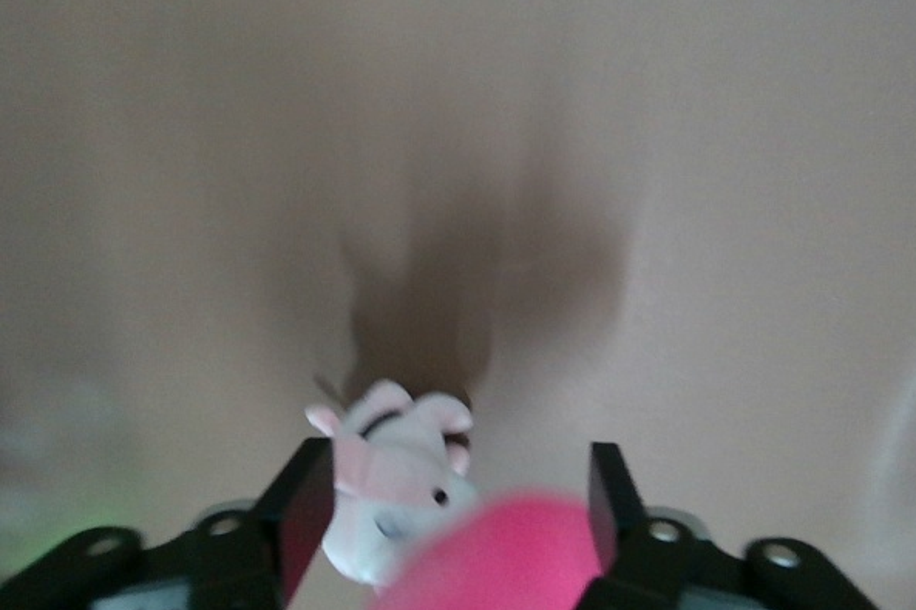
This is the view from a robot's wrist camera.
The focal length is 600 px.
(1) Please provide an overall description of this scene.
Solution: A white and pink plush animal and a bright pink, rounded object appear at the bottom of the view, between the two black jaws of a gripper. Behind them is a plain, pale surface on which soft, dark shadows are cast.
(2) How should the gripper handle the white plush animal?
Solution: It should close gently around the body of the toy, as the toy appears soft and may deform under pressure.
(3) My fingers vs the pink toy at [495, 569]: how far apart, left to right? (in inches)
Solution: 0.3 to the right
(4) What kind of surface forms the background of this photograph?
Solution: A plain, pale beige-grey surface
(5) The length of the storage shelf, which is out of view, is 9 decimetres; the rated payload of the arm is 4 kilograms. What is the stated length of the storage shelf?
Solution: 9 decimetres
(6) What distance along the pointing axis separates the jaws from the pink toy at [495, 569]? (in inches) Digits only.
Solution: 2.8
